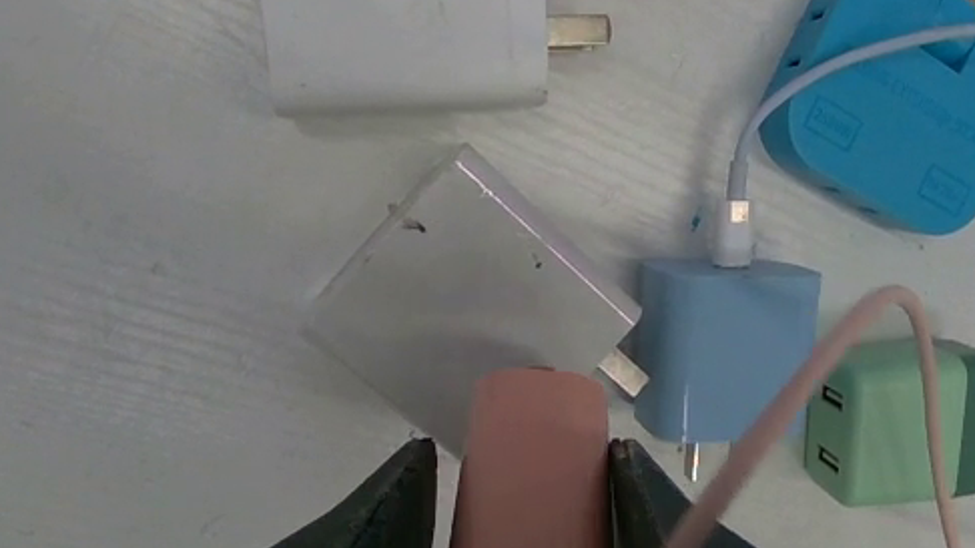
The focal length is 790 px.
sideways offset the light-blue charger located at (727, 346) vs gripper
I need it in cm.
4.6 cm to the right
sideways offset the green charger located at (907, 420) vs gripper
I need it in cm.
9.7 cm to the right
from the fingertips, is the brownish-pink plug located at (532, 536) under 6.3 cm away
yes
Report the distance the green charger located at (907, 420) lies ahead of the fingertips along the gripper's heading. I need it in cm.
3.5 cm
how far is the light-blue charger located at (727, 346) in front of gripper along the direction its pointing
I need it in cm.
3.9 cm
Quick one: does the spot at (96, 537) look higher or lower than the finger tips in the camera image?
lower
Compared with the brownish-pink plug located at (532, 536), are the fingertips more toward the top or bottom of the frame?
top
